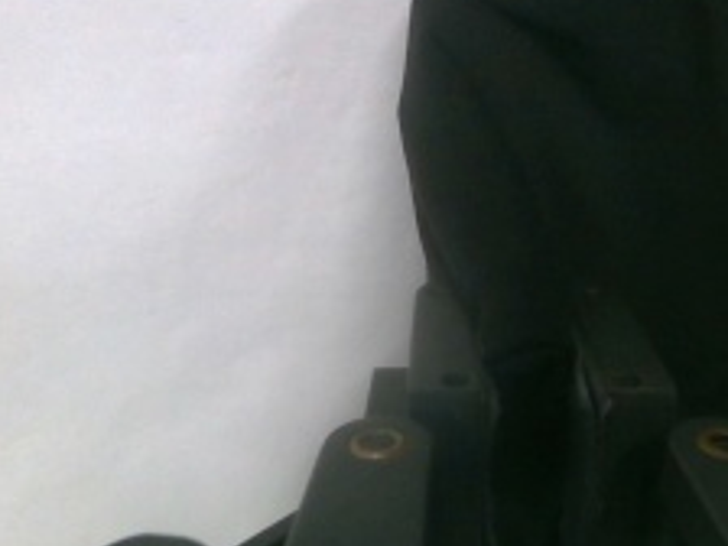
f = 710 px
> Roughly how far is the spot at pixel x=310, y=456 from the spot at pixel x=355, y=17 in the actual scene? Round it.
3 in
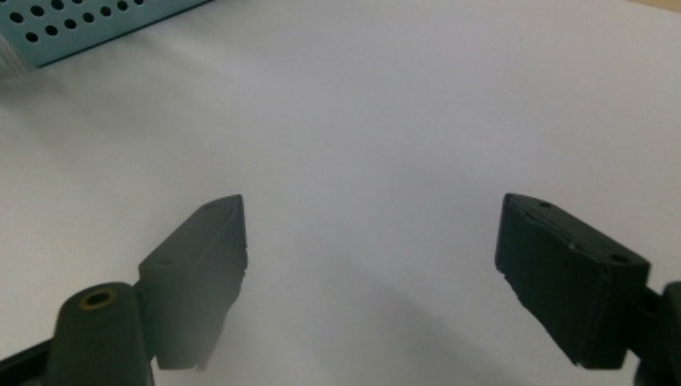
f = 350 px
> Roughly how far is the spot at pixel x=562, y=140 from the spot at pixel x=482, y=171 in the actual scene? Round it.
2 in
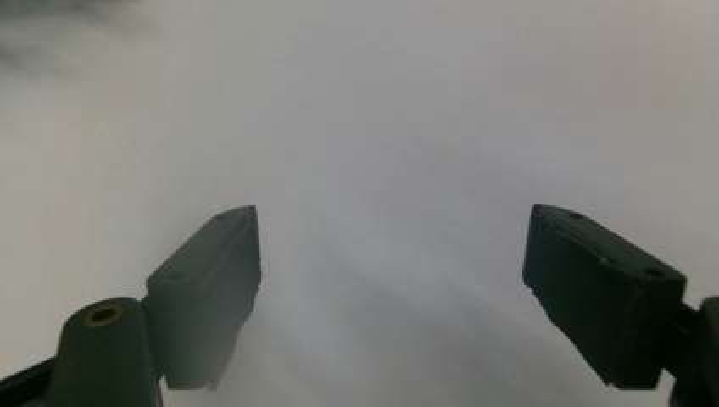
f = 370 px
> Roughly how far is the spot at pixel x=555, y=285 from the spot at pixel x=677, y=273 in the actual scene? Round it.
1 in
